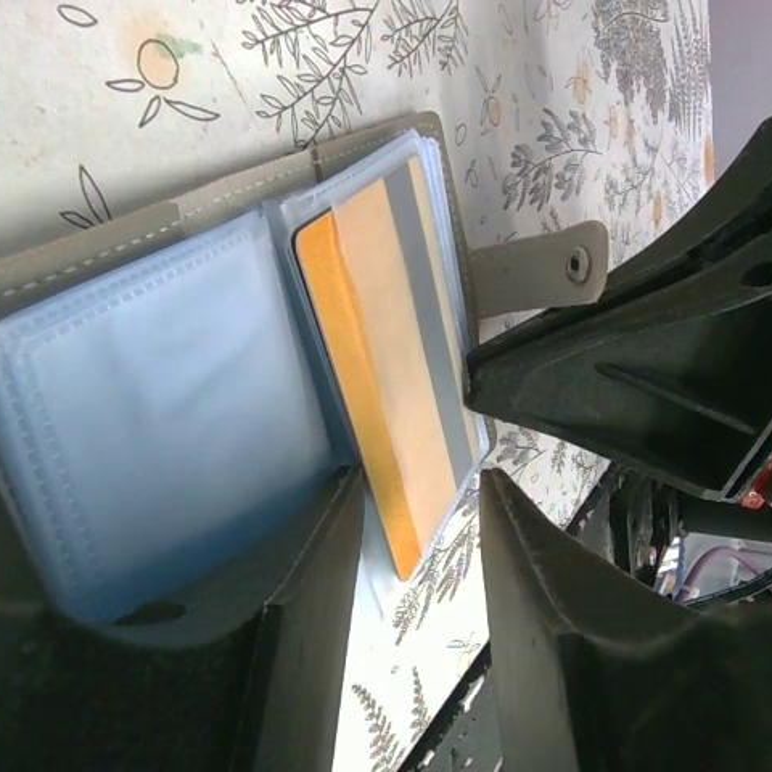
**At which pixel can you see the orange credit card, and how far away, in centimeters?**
385,354, 15.1 cm

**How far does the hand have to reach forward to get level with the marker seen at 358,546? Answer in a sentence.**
The camera can't see the marker from here.

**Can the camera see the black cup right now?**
no

